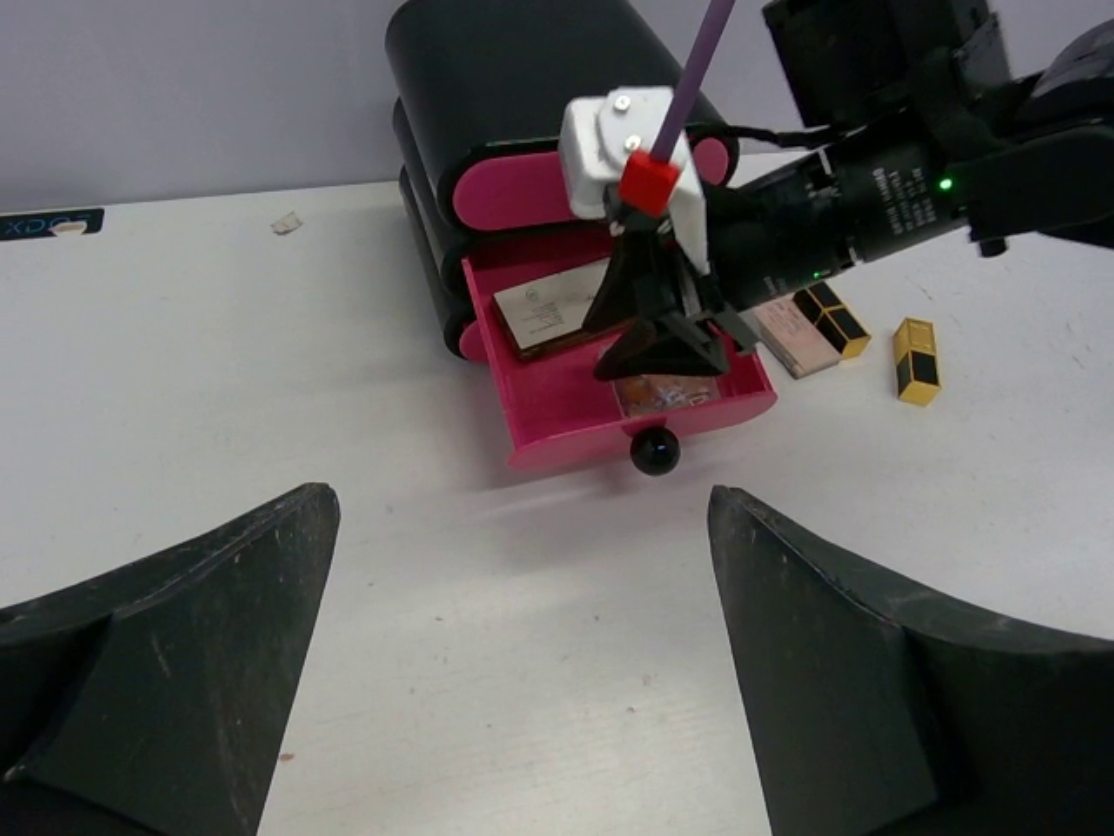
range to the black knob: 41.0 centimetres
width of the black knob in scene: 2.9 centimetres
estimated depth of the drawer: 44.5 centimetres
the black knob at column 655, row 453 / the drawer at column 554, row 397 distance: 7.8 centimetres
